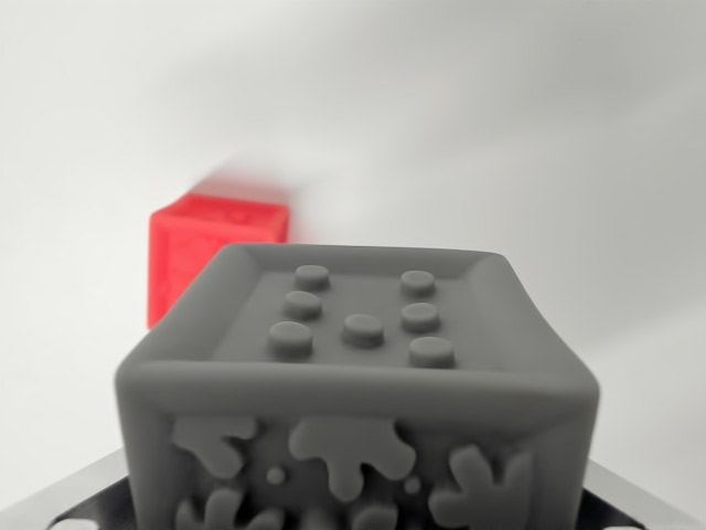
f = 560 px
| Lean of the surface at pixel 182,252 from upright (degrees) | 88 |
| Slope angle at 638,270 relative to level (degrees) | 0 |
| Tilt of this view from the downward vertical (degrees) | 17 |
